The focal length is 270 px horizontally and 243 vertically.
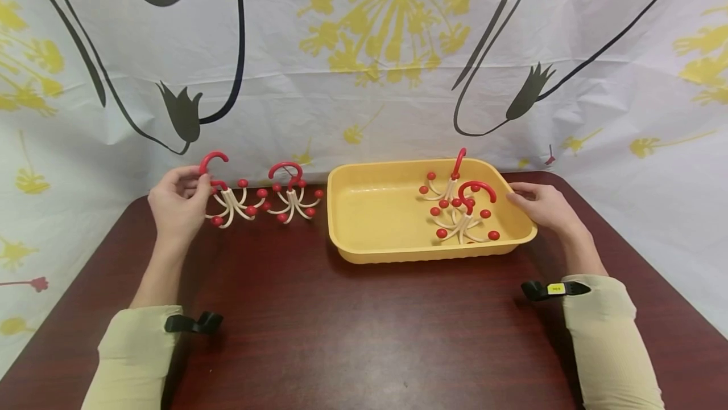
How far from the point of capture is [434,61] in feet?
1.435

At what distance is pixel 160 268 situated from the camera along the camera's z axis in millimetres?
334

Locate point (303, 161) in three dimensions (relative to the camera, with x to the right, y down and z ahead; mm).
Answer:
(-112, -98, 565)

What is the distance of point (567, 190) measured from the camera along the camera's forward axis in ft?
2.043

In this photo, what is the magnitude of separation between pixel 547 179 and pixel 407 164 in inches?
14.17

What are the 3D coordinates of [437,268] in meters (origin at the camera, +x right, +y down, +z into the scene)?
(0.141, 0.125, 0.479)

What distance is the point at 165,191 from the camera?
36.3 cm

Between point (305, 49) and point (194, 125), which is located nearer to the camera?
point (305, 49)

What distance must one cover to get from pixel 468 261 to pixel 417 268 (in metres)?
0.094

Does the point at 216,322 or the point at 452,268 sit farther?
the point at 452,268

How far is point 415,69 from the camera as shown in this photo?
0.443m

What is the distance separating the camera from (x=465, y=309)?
427 millimetres

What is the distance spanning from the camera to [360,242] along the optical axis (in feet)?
1.674

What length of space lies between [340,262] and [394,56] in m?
0.388

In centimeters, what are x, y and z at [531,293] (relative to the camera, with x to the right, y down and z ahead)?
(25.0, 14.3, 39.2)

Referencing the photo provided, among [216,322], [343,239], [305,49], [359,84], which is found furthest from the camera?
[343,239]

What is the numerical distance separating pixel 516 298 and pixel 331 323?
299 millimetres

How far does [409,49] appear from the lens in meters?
0.419

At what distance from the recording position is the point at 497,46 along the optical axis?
16.67 inches

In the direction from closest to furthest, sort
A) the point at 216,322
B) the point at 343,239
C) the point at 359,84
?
the point at 216,322 → the point at 359,84 → the point at 343,239

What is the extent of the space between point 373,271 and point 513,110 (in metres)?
0.424

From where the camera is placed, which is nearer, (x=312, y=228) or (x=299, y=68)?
(x=299, y=68)

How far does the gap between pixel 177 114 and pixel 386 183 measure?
407mm
